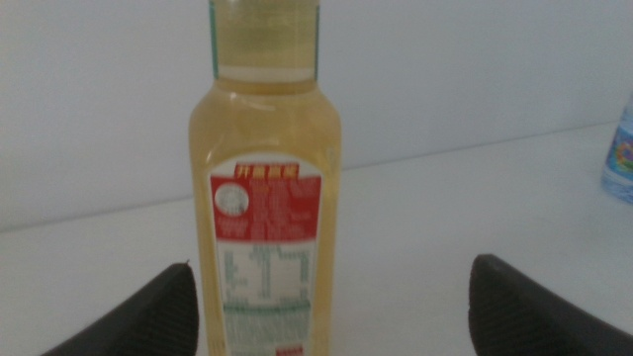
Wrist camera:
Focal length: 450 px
jaw tip to the bottle at (267,207) distance: 6.0 cm
the red-and-white printed label at (267,251) left/right of gripper: Left
measured depth of the red-and-white printed label at (267,251): 18.1 cm
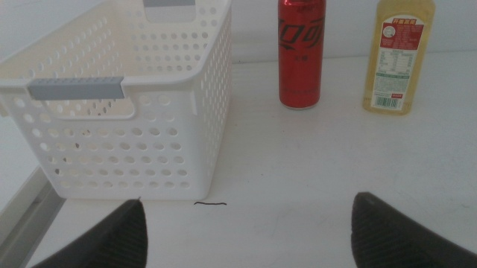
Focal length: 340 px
jaw tip to the juice bottle at (394,63) distance: 33.5 cm
the can at (301,55) left/right of gripper: Right
measured depth of the dustbin at (127,141): 29.1 cm
